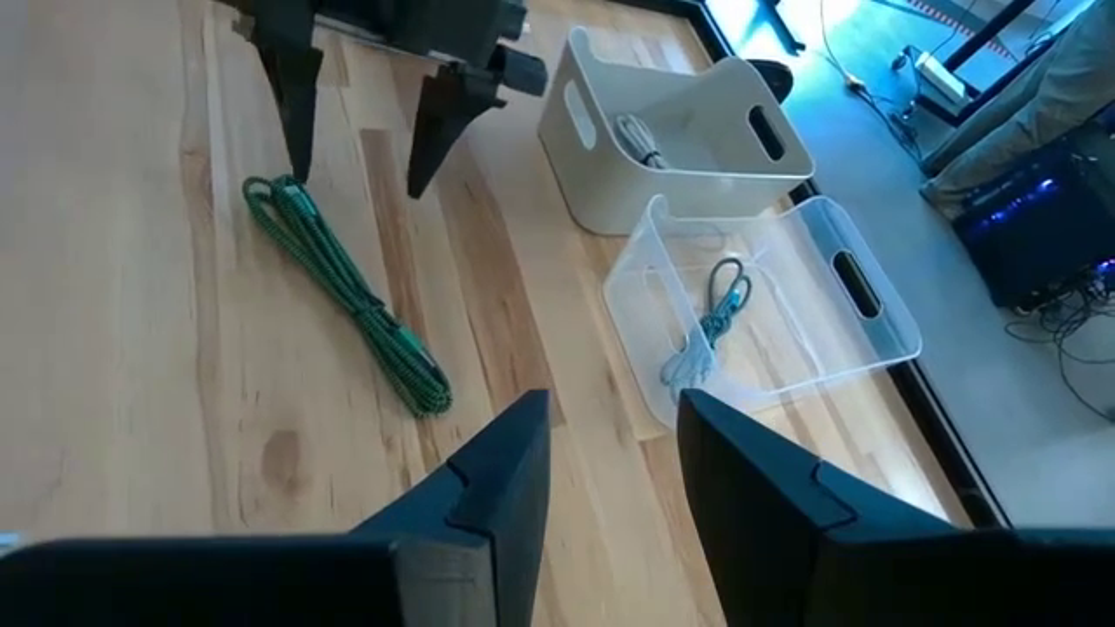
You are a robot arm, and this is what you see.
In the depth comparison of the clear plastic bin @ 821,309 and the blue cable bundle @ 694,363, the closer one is the blue cable bundle.
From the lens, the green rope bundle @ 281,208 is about 32.7 centimeters away.
